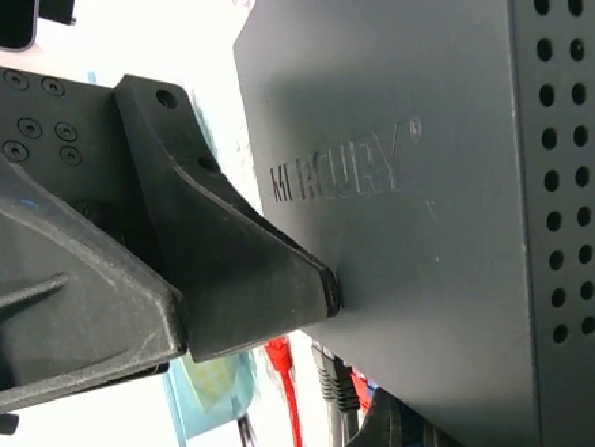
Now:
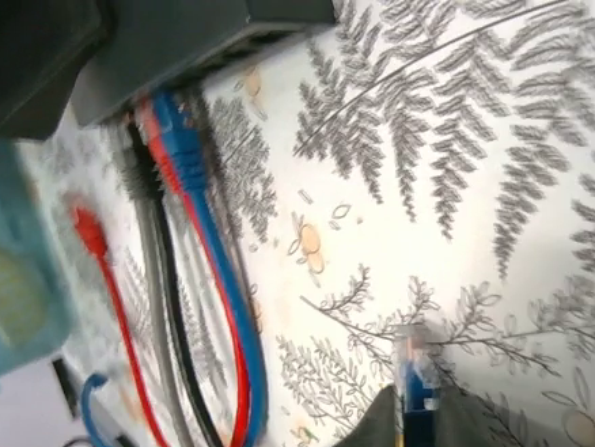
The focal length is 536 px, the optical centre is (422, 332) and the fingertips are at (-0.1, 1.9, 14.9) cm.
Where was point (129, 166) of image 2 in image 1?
[330, 375]
